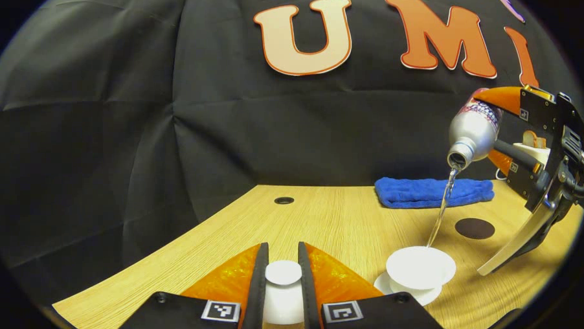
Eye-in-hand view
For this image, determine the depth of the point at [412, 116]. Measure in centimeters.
approximately 49.4cm

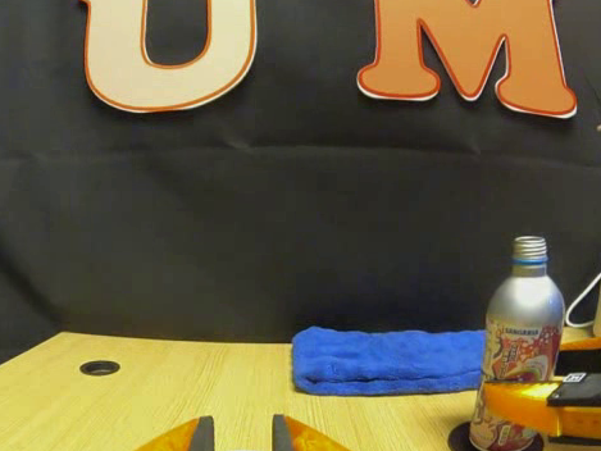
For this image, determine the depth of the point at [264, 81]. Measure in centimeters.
approximately 50.2cm

